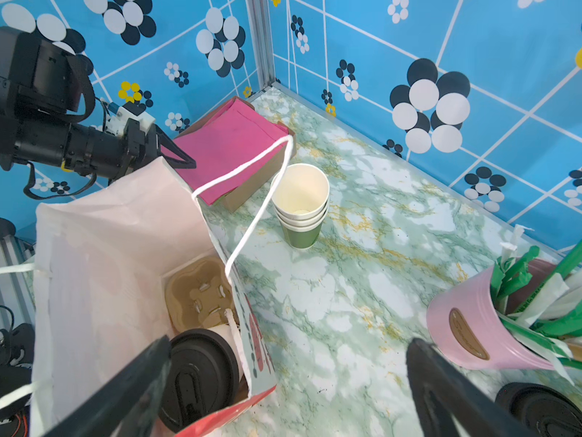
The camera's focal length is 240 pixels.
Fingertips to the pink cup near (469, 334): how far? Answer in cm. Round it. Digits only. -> 31
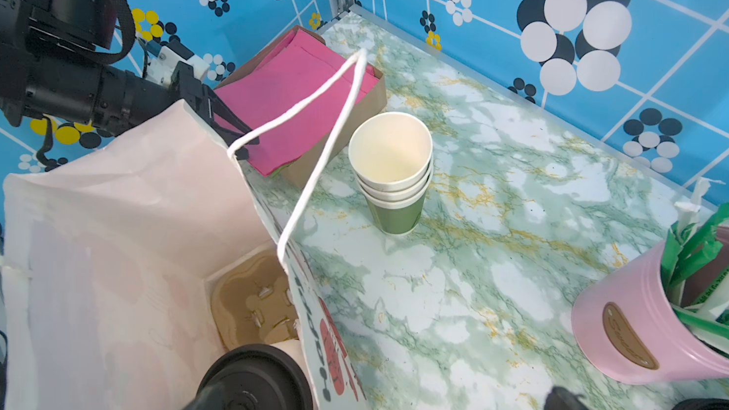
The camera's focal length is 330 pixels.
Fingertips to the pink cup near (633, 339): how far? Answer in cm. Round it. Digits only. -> 30
